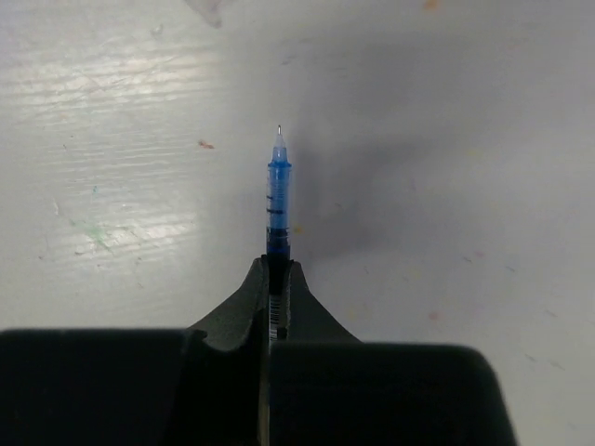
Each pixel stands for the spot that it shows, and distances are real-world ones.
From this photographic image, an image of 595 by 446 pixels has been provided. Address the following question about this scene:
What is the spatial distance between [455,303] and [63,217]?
0.665 feet

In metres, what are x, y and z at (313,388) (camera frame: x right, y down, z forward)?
(0.002, 0.014, 0.031)

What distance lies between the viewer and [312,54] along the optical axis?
150mm

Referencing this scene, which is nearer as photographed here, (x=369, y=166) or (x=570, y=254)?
(x=369, y=166)

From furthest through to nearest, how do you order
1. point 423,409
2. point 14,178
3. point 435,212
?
point 435,212 → point 14,178 → point 423,409

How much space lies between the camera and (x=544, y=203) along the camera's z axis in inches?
7.41

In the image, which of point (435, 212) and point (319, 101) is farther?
point (435, 212)

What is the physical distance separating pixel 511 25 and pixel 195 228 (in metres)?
0.166

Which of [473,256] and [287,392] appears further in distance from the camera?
[473,256]

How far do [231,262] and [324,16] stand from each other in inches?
4.56

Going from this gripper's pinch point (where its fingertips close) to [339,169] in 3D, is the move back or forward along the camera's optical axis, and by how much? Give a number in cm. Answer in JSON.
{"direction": "forward", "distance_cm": 1.9}

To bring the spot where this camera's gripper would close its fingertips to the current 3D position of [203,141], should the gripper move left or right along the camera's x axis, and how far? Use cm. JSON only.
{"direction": "left", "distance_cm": 3.4}

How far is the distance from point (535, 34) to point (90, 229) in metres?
0.216

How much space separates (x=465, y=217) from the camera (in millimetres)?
185

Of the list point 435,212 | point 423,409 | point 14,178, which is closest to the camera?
point 423,409

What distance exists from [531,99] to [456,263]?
87 mm

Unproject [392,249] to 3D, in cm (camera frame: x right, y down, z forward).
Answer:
(4.9, 1.2, 18.6)

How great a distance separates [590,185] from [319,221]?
0.145 m

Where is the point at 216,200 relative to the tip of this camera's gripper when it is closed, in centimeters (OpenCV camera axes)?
(-3.1, -2.9, 1.7)

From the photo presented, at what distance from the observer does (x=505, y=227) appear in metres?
0.190

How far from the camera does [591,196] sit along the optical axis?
19.0 cm

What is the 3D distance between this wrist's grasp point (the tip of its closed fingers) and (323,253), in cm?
3.8

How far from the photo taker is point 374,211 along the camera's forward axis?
0.178 metres

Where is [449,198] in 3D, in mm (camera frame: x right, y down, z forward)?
(76, -13, 180)

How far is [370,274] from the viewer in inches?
7.47

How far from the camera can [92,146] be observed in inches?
5.97

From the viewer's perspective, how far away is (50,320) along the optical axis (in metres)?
0.176
